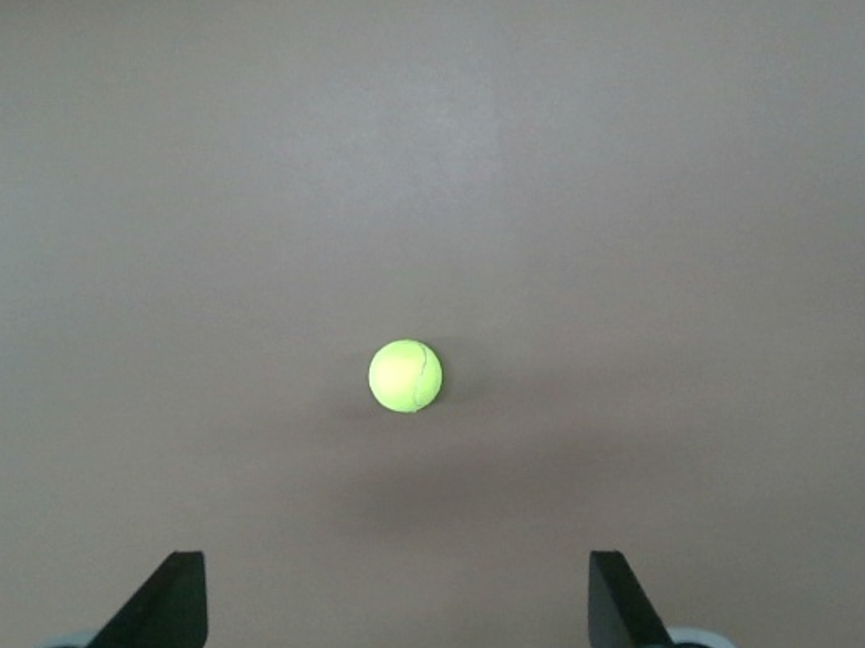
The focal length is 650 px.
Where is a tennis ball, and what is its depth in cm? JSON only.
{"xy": [407, 371], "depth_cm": 57.1}
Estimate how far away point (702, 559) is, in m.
0.64
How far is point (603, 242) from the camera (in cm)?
60.7
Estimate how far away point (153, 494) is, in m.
0.65
